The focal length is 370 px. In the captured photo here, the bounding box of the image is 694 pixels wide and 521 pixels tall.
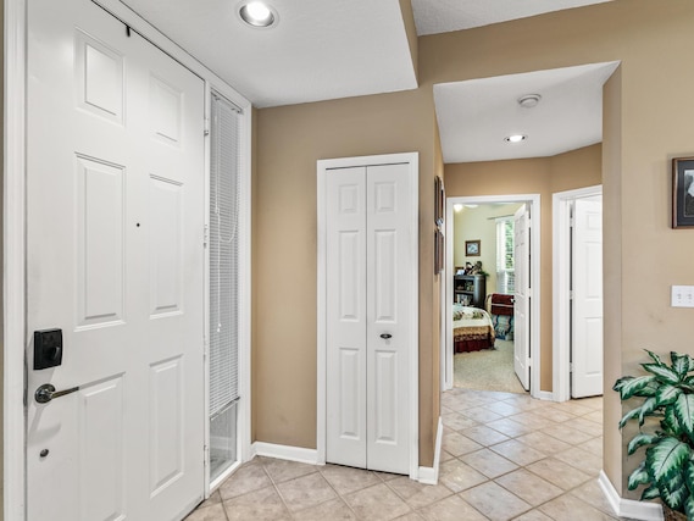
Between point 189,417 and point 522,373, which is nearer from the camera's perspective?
point 189,417

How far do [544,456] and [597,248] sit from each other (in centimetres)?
231

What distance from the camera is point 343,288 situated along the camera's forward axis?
2.55 m

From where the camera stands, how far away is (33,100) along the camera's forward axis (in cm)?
133

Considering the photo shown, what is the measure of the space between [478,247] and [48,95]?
809 cm

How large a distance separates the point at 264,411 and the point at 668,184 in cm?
290

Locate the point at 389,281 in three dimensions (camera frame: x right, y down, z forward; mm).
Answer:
(284, 136, 2445)

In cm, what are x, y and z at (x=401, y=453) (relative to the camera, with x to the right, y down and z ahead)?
(36, 125, 241)

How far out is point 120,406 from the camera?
5.53 feet

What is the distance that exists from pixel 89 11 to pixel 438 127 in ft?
7.71

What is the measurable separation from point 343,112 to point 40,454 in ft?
7.74

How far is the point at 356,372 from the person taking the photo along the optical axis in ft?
8.27

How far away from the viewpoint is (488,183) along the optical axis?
4071mm

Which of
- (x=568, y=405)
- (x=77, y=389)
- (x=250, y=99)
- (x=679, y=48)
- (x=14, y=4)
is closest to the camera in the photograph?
(x=14, y=4)

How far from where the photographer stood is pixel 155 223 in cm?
187

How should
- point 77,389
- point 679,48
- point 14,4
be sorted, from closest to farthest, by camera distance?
point 14,4
point 77,389
point 679,48

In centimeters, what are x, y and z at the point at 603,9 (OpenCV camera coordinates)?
(146, -143, 208)

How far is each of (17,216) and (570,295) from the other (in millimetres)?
4286

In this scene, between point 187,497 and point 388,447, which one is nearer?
point 187,497

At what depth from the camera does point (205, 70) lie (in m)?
2.18

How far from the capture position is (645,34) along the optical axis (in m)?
2.01

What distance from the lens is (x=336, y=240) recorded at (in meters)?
2.56
